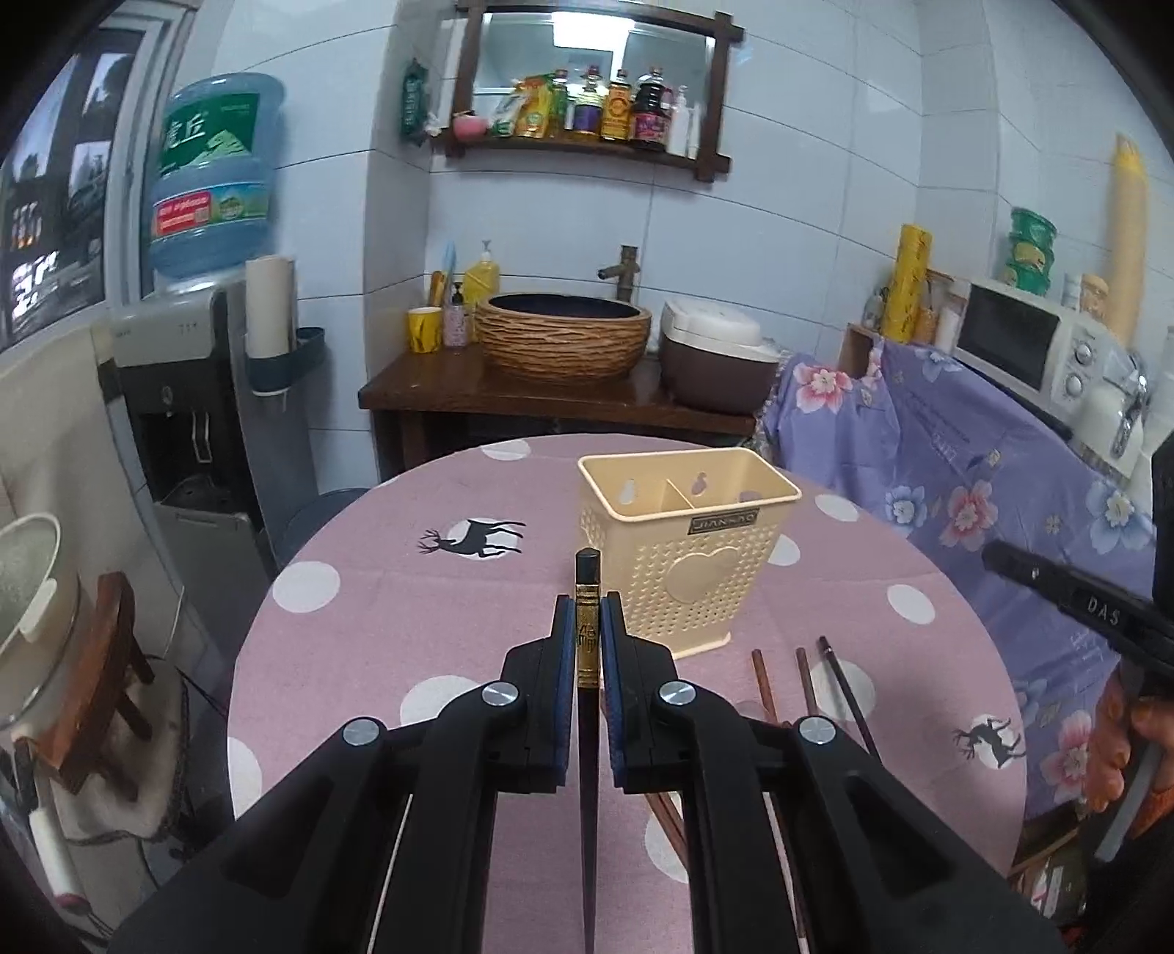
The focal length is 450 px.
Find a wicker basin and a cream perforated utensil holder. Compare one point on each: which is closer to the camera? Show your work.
Wicker basin: pixel (560, 338), depth ≈ 78.5 cm
Cream perforated utensil holder: pixel (686, 547), depth ≈ 26.7 cm
Depths: 26.7 < 78.5
Closer to the camera: cream perforated utensil holder
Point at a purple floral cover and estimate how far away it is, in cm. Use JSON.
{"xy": [954, 470], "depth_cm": 75.4}
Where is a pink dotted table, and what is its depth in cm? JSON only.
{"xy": [366, 630], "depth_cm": 32.7}
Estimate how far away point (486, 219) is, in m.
1.01
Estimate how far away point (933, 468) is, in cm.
82.5
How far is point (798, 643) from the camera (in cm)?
36.2
